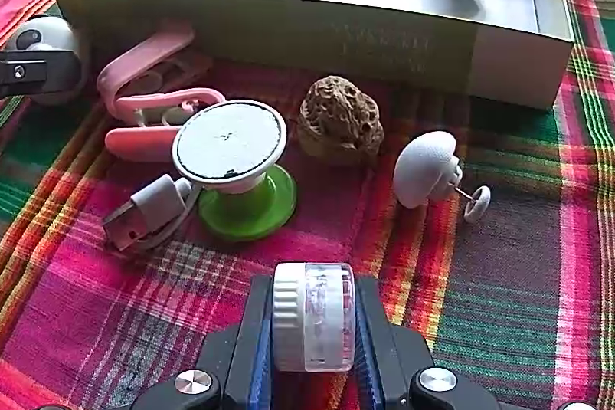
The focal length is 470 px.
[request] After a horizontal flip (left swapped with right), which half of the image would the pink clip be in, right or left? Format: JSON
[reply] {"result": "right"}
[request] Would a person facing the camera see the pink clip to the right of the walnut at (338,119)? Format: JSON
[reply] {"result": "yes"}
